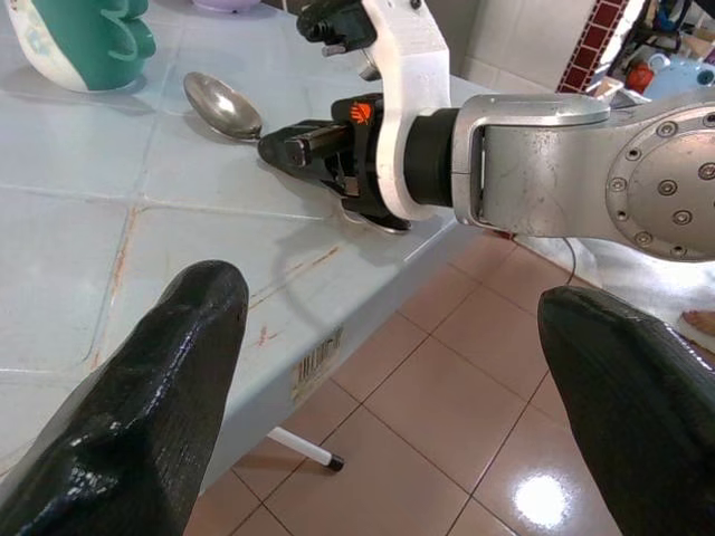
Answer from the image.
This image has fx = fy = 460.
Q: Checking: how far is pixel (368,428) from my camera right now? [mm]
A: 931 millimeters
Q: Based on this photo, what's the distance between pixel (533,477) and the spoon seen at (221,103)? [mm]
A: 913 millimeters
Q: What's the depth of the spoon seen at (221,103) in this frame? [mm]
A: 310 millimeters
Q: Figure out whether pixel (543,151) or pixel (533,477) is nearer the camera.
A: Pixel (543,151)
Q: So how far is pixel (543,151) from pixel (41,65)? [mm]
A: 326 millimeters
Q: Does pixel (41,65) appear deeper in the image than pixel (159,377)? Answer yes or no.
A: Yes
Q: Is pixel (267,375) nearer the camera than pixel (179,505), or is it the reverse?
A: Pixel (179,505)
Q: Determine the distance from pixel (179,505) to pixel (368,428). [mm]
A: 914 millimeters
